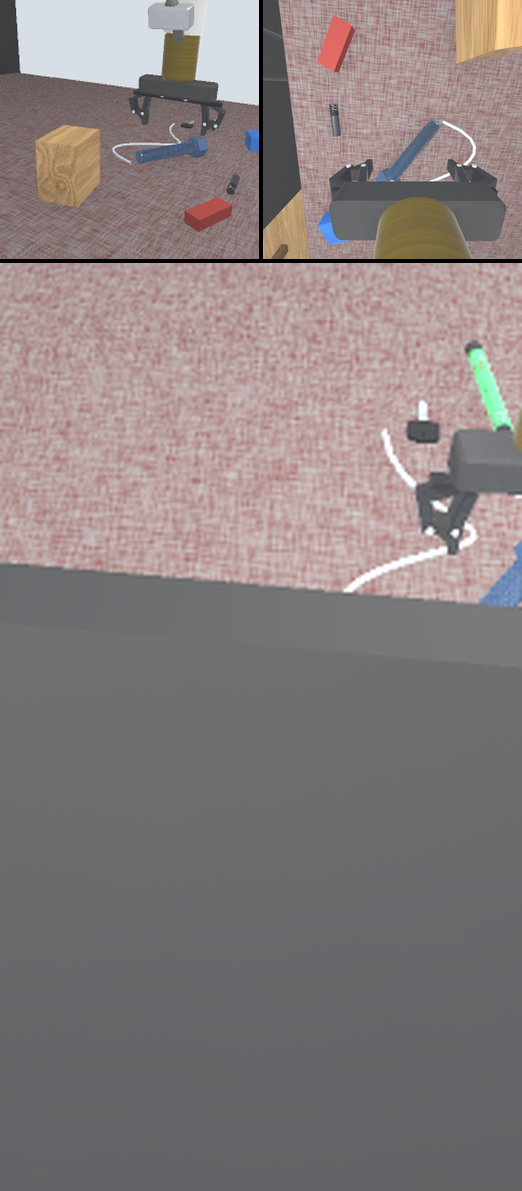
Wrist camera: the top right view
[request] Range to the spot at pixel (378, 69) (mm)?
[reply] around 183 millimeters
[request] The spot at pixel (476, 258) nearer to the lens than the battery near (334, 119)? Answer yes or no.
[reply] no
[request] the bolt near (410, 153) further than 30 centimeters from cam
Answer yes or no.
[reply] no
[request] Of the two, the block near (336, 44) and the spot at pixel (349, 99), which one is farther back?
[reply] the spot at pixel (349, 99)
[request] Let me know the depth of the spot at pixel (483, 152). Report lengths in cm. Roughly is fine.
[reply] around 21 centimeters
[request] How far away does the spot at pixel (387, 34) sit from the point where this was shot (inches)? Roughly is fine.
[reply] around 7 inches
